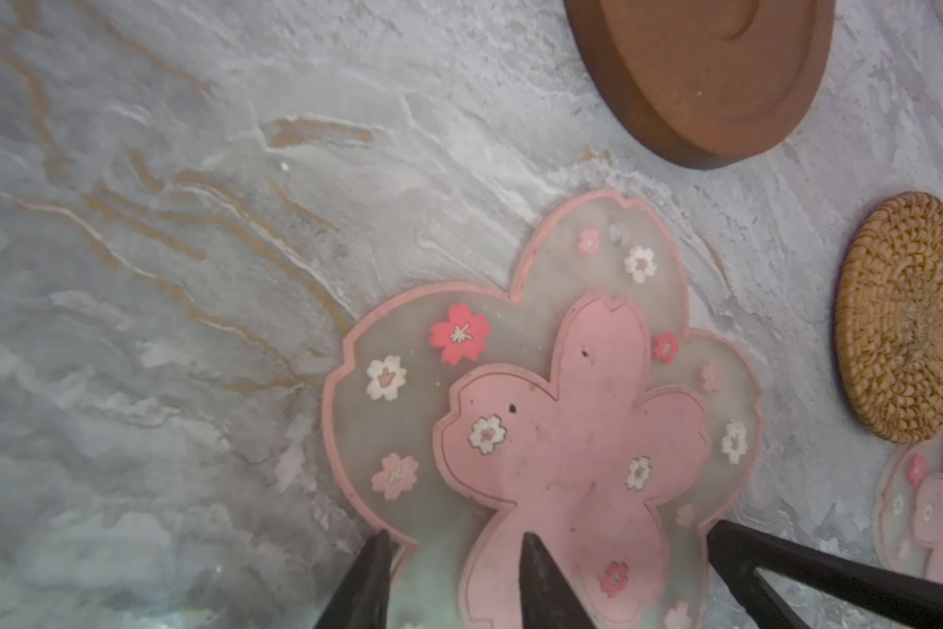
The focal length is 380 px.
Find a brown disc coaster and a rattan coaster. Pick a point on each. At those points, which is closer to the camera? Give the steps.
Brown disc coaster: pixel (704, 72), depth ≈ 11.8 cm
Rattan coaster: pixel (905, 302), depth ≈ 17.1 cm
Comparison: 11.8 < 17.1
Closer: brown disc coaster
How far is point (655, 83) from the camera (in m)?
0.108
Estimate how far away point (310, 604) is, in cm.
9.2
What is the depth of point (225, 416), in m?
0.084
